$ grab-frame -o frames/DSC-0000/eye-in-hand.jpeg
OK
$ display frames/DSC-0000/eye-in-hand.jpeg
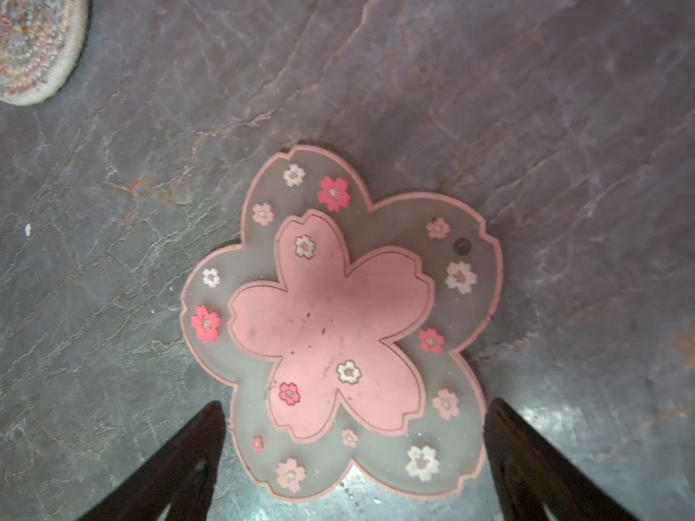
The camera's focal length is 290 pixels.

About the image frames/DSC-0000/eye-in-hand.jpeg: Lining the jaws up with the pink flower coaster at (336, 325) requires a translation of 0.5 cm to the left and 0.1 cm up.
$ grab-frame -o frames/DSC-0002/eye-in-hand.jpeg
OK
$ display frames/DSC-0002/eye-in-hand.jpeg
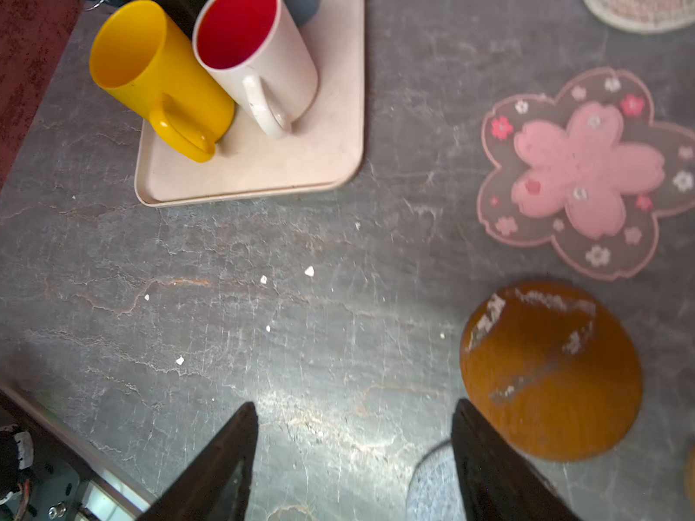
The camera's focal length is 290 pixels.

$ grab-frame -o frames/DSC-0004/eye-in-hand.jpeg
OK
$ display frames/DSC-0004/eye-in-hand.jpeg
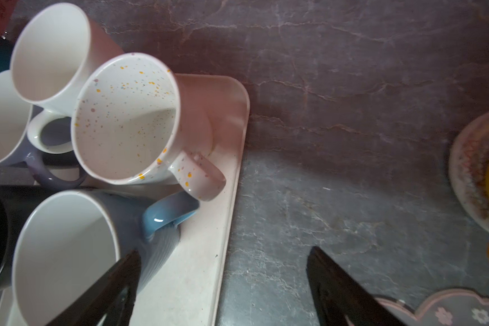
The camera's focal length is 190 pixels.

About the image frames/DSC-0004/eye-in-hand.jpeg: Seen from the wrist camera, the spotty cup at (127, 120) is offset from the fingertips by 9.1 cm to the left.
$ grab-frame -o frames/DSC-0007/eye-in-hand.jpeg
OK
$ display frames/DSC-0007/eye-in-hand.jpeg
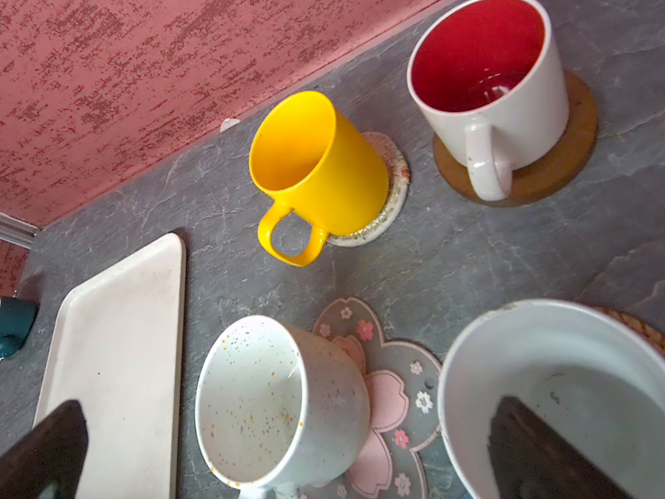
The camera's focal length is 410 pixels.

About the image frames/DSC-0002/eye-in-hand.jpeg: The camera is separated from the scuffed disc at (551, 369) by 19.9 cm.
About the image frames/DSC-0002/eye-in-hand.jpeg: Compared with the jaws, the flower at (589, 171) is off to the right.
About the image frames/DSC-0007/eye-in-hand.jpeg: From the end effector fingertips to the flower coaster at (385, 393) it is 23.0 cm.
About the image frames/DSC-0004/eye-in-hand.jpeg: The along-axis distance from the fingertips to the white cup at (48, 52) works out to 13.2 cm.
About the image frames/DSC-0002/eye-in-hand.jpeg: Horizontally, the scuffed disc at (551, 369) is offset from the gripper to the right.
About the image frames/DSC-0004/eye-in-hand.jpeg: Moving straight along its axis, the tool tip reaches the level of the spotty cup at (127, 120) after 12.0 cm.
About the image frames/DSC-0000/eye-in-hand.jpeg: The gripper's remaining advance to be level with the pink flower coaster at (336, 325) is 4.3 cm.
